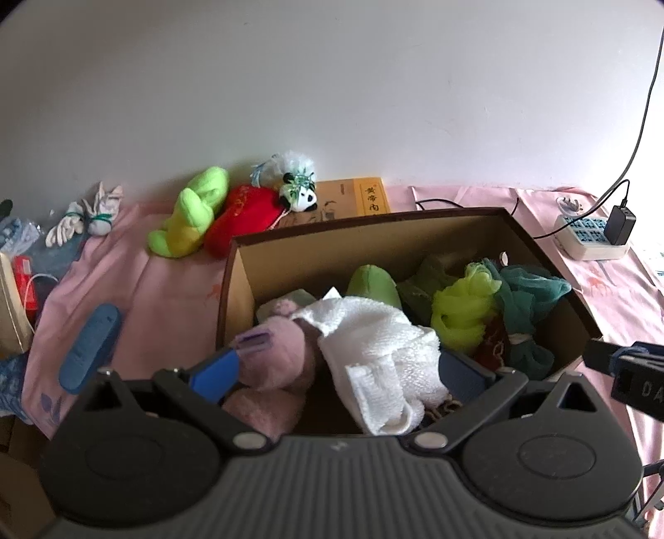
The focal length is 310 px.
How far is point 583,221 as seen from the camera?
44.9 cm

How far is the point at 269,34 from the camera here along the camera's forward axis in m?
0.374

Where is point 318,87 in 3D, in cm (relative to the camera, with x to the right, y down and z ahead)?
(-3.9, -31.5, 44.8)

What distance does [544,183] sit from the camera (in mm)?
583

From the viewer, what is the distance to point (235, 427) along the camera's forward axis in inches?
2.53

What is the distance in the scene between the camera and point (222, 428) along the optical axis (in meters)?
0.063

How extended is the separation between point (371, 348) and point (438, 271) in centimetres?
18.3

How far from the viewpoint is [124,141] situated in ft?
1.529

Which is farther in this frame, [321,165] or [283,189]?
[321,165]

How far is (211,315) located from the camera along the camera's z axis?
391 mm

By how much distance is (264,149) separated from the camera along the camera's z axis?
1.715 feet

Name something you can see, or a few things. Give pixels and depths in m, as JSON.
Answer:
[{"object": "pink plush", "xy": [276, 353], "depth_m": 0.165}]

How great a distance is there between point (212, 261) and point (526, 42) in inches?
27.05

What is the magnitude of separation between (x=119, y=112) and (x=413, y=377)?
65.8cm

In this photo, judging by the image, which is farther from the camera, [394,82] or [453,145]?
[453,145]

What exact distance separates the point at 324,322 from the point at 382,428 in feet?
0.285

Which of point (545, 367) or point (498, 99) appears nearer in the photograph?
point (545, 367)

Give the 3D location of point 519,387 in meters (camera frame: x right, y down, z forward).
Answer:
(0.056, 0.035, 0.080)
